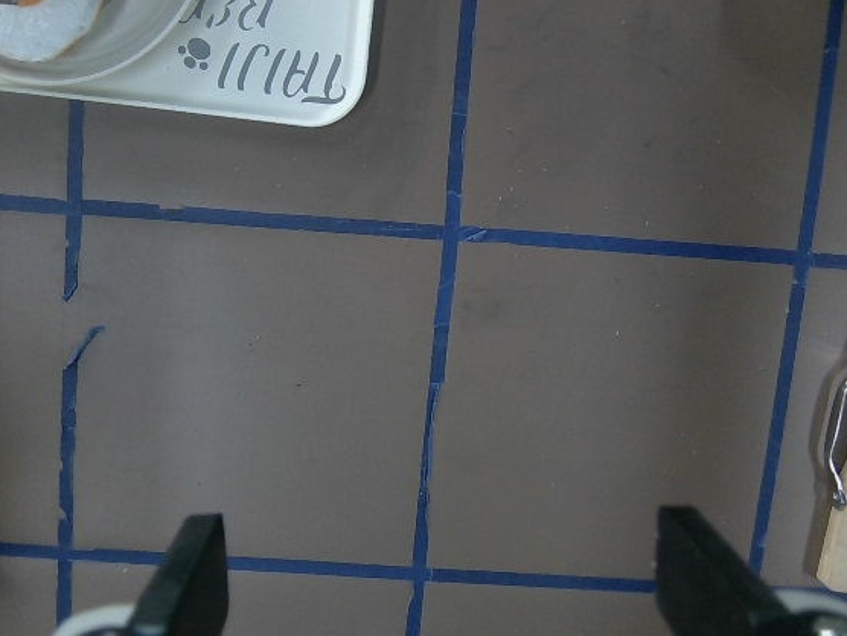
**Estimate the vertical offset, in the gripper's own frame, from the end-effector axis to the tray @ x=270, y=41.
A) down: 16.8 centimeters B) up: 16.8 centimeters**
B

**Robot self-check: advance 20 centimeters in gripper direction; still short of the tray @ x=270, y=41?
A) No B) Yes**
B

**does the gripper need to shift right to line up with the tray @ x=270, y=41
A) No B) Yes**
A

